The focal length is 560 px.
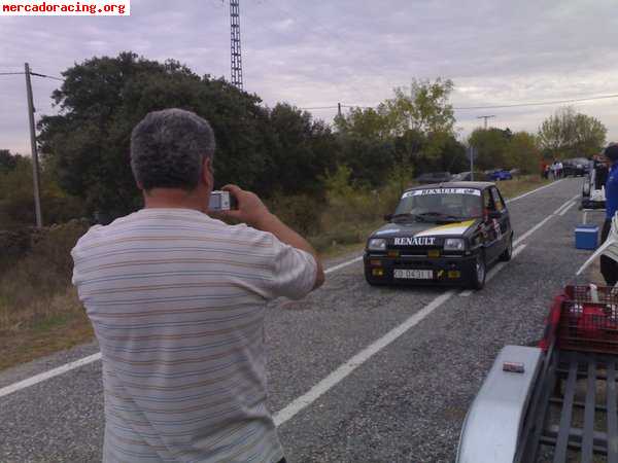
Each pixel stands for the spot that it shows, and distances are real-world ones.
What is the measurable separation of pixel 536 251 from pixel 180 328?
11666mm

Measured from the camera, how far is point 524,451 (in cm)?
290

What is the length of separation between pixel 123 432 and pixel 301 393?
3212mm

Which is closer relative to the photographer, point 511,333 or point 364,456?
point 364,456

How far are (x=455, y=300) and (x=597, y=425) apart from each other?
3954 millimetres

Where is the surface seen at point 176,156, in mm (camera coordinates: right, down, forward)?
(-365, -206, 1535)

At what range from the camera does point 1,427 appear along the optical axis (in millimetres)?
4270

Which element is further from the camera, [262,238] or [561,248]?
[561,248]

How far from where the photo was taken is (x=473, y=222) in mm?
8805

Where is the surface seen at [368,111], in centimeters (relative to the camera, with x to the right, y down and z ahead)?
(349, -707, 3281)

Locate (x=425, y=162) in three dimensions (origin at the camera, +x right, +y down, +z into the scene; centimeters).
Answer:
(1050, -625, 5006)

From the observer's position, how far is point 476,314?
280 inches

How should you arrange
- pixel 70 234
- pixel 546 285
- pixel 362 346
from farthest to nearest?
pixel 70 234, pixel 546 285, pixel 362 346

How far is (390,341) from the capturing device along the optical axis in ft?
20.0

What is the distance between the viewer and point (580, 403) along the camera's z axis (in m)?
3.55

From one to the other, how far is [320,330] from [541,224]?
41.1ft

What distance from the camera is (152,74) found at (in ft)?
92.8

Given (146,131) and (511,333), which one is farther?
(511,333)

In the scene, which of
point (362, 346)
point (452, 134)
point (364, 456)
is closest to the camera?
point (364, 456)

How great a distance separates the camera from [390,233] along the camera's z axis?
28.6 feet

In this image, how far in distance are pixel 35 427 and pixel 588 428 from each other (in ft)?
12.6

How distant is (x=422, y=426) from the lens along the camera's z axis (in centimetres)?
409

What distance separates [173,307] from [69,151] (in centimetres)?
2458
